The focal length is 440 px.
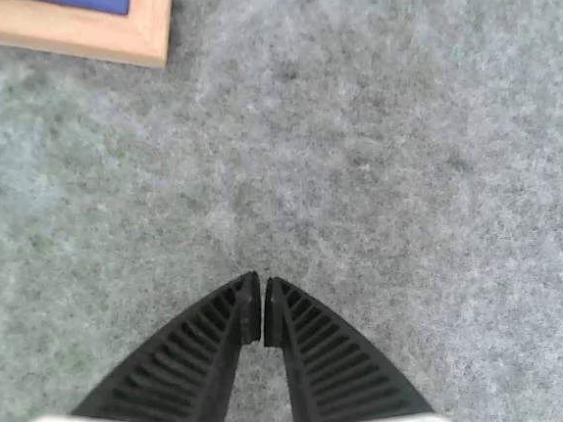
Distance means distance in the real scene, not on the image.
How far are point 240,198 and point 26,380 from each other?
75 millimetres

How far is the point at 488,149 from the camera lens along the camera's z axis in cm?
15.4

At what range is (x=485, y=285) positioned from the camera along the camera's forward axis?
153mm

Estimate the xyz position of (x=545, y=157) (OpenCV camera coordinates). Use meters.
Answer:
(0.097, -0.020, 0.160)

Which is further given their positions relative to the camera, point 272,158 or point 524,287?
point 524,287

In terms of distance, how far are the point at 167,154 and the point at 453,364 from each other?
0.117 meters

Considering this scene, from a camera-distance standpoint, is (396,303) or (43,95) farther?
(396,303)

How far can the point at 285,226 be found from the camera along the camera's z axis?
13.6 centimetres

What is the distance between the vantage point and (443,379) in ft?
0.487

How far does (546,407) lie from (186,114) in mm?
162

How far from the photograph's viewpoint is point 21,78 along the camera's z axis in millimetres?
121

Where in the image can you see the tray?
(90, 36)

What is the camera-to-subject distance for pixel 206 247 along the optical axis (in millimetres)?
131

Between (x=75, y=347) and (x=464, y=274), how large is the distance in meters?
0.124

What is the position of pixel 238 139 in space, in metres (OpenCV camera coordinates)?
(-0.013, -0.022, 0.134)

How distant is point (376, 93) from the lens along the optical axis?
0.474 ft

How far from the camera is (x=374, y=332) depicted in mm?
143

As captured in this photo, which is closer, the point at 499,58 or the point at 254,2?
the point at 254,2
